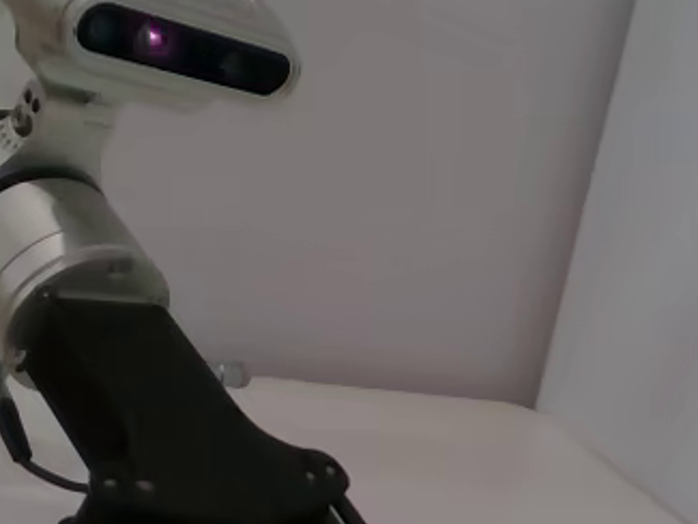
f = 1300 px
The depth of the spot at pixel <235, 447> is 36.1cm.
The depth of the spot at pixel <183, 202> is 81.8cm.
The depth of the spot at pixel <561, 404> is 87.4cm.
The depth of the spot at pixel <671, 28> is 81.6cm.
The depth of the spot at pixel <338, 424> is 78.3cm.
The depth of the spot at pixel <406, 479> is 71.9cm.
